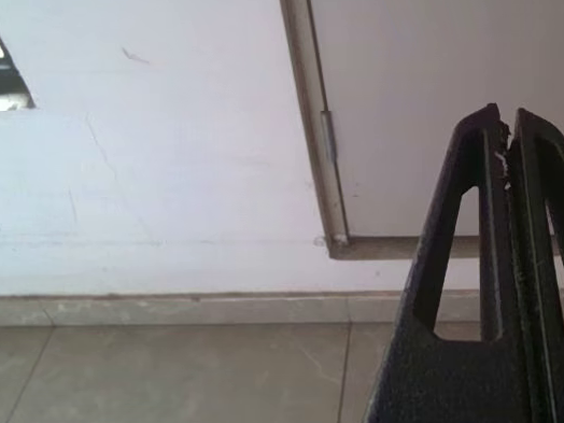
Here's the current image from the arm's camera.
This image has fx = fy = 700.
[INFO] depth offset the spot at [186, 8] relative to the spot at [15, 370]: -523 mm
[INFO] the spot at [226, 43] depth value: 1021 mm
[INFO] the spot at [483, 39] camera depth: 965 mm
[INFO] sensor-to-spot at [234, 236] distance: 1314 mm
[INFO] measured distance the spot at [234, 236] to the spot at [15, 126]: 389 mm
